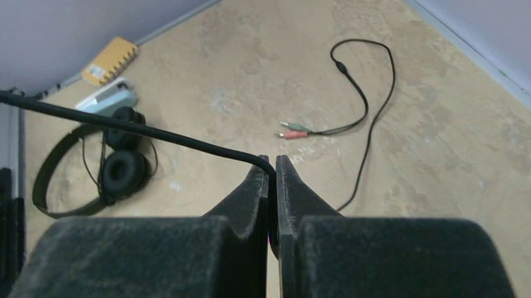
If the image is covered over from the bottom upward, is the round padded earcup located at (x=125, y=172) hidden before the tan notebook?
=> yes
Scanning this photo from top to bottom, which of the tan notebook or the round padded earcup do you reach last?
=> the round padded earcup
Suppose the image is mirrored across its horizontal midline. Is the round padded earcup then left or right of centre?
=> left
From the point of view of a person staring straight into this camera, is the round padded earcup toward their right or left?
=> right
